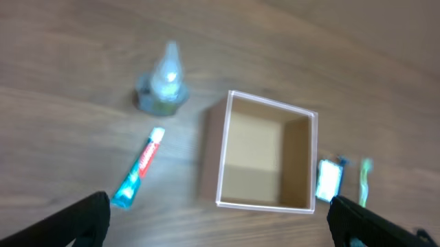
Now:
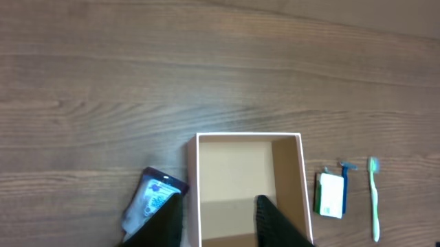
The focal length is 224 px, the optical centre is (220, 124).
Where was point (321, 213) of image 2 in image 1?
[318, 196]
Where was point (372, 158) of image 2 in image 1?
[367, 159]
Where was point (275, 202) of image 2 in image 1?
[280, 178]
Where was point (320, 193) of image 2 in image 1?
[319, 178]
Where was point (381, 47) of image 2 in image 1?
[384, 68]
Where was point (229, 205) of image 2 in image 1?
[237, 171]
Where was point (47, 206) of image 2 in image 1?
[76, 133]
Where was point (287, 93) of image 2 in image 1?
[300, 86]
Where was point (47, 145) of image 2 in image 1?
[86, 79]
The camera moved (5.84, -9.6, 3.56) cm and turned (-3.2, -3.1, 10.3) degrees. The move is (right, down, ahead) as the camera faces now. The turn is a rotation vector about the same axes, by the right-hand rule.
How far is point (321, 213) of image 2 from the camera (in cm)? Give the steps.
Match in image 1: (318, 196)
Lens distortion: small
Corrected for the turn = (318, 196) rotated by (3.2, 3.1, -10.3) degrees = (342, 164)
Parallax in y = 164 - 213 = -49 px
Pixels from centre = 164 - 124 = 40 px
Depth = (focal length * move down - pixels from centre * move ahead) / parallax = (224 * (-9.6) - 40 * 3.56) / (-49) = (-2150.4 - 142.4) / (-49) = -2292.8 / (-49) = 46.8 cm
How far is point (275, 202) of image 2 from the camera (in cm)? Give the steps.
Match in image 1: (280, 178)
Lens distortion: small
Corrected for the turn = (280, 178) rotated by (3.2, 3.1, -10.3) degrees = (300, 153)
Parallax in y = 153 - 202 = -49 px
Pixels from centre = 153 - 124 = 29 px
Depth = (focal length * move down - pixels from centre * move ahead) / parallax = (224 * (-9.6) - 29 * 3.56) / (-49) = (-2150.4 - 103.24) / (-49) = -2253.64 / (-49) = 46.0 cm
